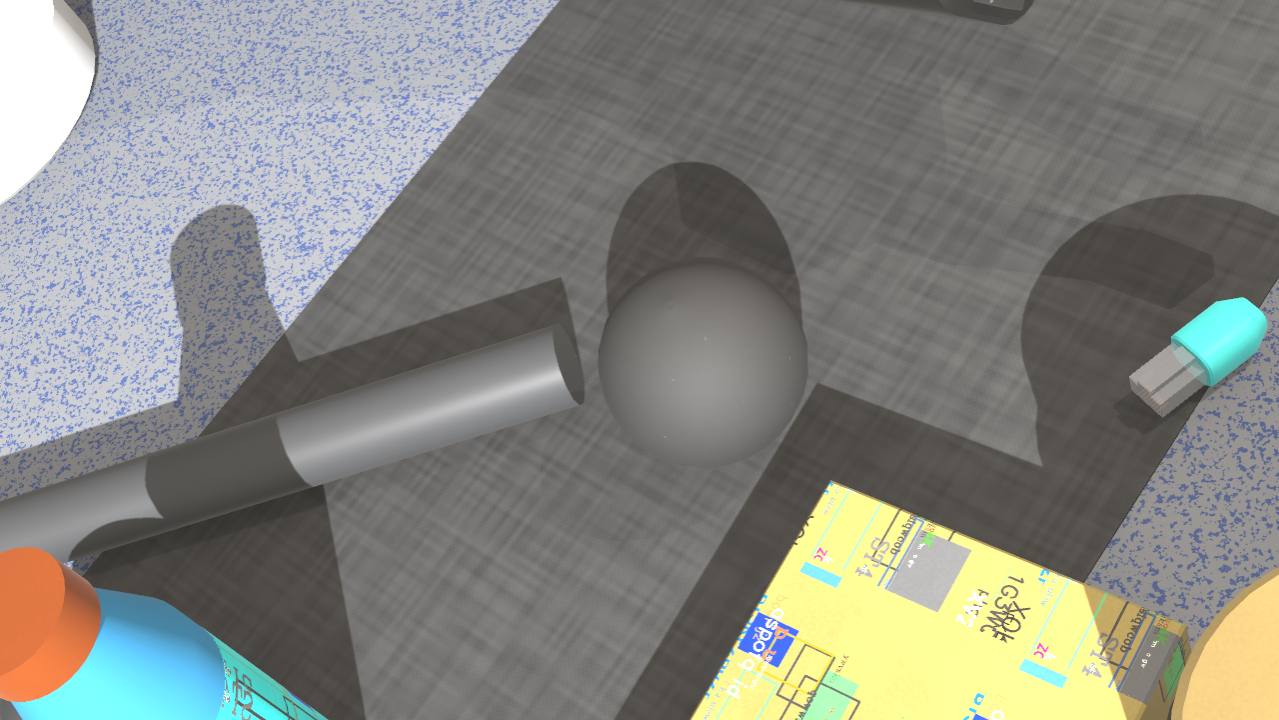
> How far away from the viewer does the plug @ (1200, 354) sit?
approximately 16.8 inches
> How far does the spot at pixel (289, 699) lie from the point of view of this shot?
approximately 16.8 inches
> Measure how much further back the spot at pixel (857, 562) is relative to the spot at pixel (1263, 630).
approximately 4.5 inches
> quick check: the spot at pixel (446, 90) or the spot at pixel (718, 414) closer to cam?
the spot at pixel (718, 414)
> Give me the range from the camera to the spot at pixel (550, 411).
approximately 19.3 inches
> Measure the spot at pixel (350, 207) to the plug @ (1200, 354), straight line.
approximately 11.3 inches
